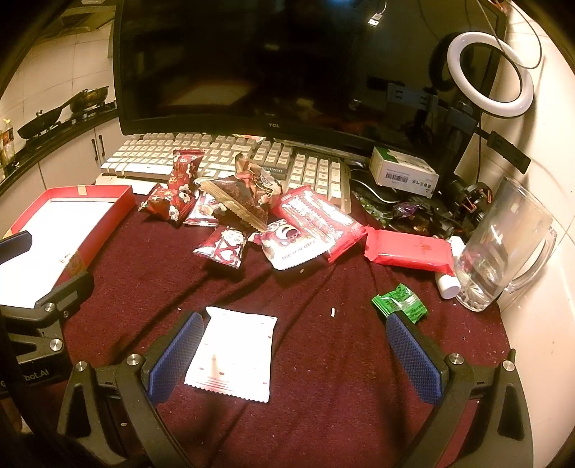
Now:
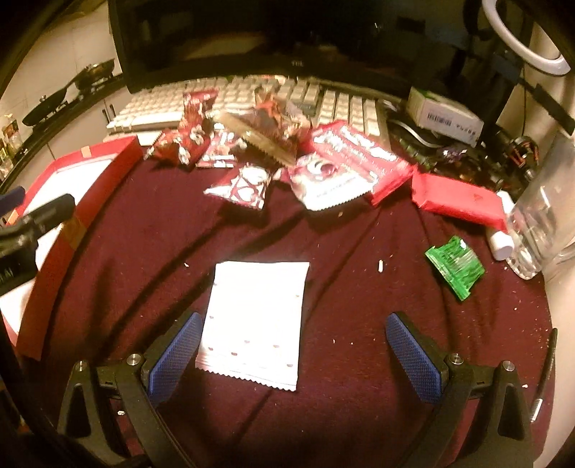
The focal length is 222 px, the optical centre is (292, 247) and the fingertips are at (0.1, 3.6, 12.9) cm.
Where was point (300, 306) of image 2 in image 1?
[271, 343]
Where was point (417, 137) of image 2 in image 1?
[376, 195]
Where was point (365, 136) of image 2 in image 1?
[327, 201]
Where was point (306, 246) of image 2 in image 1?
[272, 297]
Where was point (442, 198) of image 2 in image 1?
[392, 251]
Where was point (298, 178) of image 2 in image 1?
[267, 242]
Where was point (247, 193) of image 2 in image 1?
[227, 254]
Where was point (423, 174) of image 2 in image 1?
[377, 230]
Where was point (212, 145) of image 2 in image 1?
[197, 205]
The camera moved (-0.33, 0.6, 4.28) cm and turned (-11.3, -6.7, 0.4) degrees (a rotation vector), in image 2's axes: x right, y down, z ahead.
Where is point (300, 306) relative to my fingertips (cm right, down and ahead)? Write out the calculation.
Same point in image 1: (271, 343)
Lens distortion: too large to triangulate
Depth by eye ≈ 11.5 cm
Right of the camera = (x − centre x) × depth ÷ focal length = (300 − 292) × 11.5 ÷ 222 = 0.4 cm
Down from the camera = (y − centre y) × depth ÷ focal length = (306 − 247) × 11.5 ÷ 222 = 3.1 cm
Offset = (right, down, depth) − fingertips = (0.4, 3.1, 11.5) − (0.1, 3.6, 12.9) = (0.3, -0.5, -1.4) cm
Would closing now pinch that exact spot? yes
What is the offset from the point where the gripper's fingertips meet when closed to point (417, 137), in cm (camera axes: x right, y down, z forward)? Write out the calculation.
Same point in image 1: (376, 195)
Lens distortion: too large to triangulate
Depth by eye ≈ 23.0 cm
Right of the camera ≈ 16.3 cm
Down from the camera ≈ -14.3 cm
Offset = (right, down, depth) − fingertips = (16.3, -14.3, 23.0) − (0.1, 3.6, 12.9) = (16.2, -17.9, 10.1) cm
Would closing now pinch that exact spot? no
